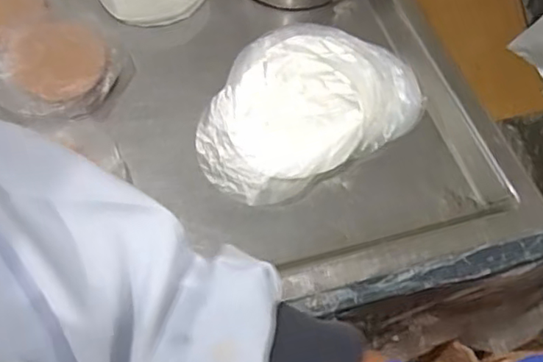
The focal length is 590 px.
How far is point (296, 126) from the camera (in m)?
0.55
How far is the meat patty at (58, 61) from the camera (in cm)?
56.8
